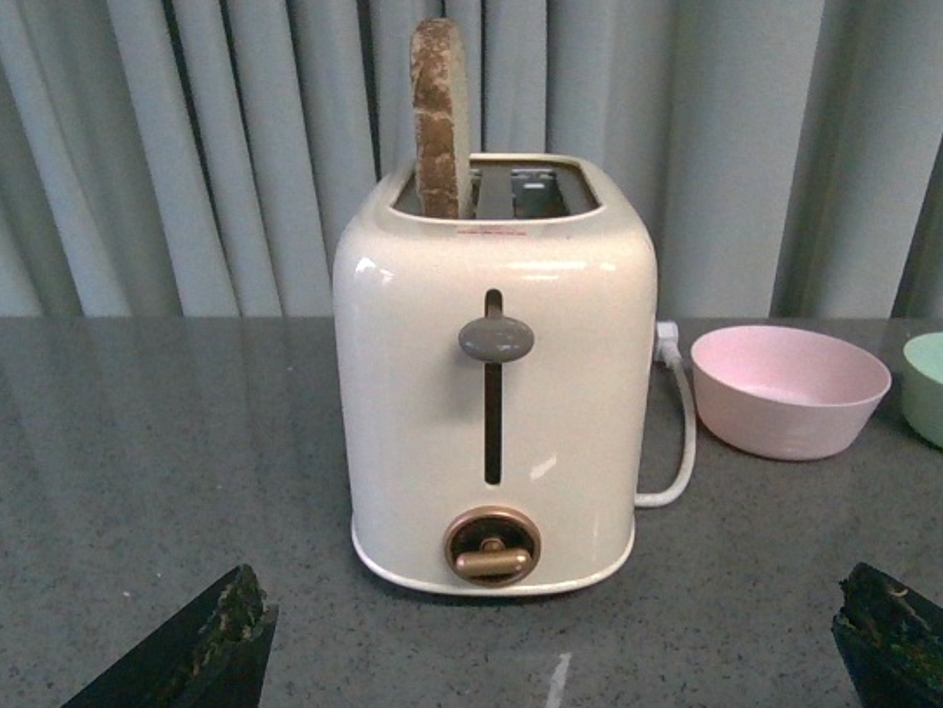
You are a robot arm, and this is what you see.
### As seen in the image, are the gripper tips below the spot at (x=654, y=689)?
no

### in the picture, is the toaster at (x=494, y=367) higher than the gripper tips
yes

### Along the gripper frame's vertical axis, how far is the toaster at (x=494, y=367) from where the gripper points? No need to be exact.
down: 0.03 m

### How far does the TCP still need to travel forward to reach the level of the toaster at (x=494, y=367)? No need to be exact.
0.13 m

